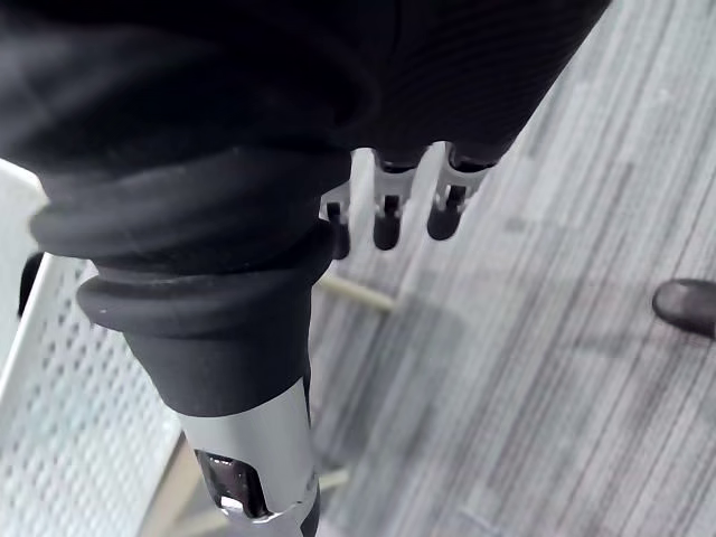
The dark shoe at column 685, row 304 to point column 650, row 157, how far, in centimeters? approx 22.7 centimeters
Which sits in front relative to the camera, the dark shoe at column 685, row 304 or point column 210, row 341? Point column 210, row 341 is nearer the lens.
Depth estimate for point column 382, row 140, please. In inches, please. It's about 2.8 inches away.
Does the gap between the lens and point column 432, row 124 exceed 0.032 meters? yes
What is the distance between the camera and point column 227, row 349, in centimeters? Point column 227, row 349 sits about 10.2 centimeters away.
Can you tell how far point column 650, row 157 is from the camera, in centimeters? Maybe 50.8 centimeters.
